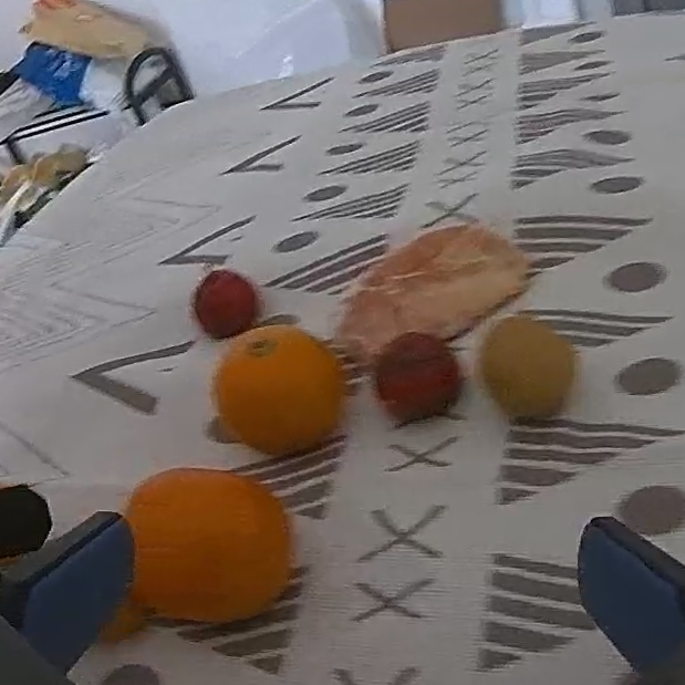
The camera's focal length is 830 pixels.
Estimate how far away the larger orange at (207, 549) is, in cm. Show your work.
True size ≈ 3.6 cm
Edges: (207, 469), (207, 621)
Size in the image = 621 − 469 = 152 px
Distance = focal length × true size / size in the image = 830 × 3.6 / 152 = 19.7 cm
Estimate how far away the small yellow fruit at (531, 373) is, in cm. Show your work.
True size ≈ 2.7 cm
Edges: (483, 339), (566, 398)
Size in the image = √((566 − 483)² + (398 − 339)²) = 102 px
Distance = focal length × true size / size in the image = 830 × 2.7 / 102 = 22.0 cm
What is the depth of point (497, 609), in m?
0.178
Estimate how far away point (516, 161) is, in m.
0.326
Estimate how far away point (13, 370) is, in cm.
32.6
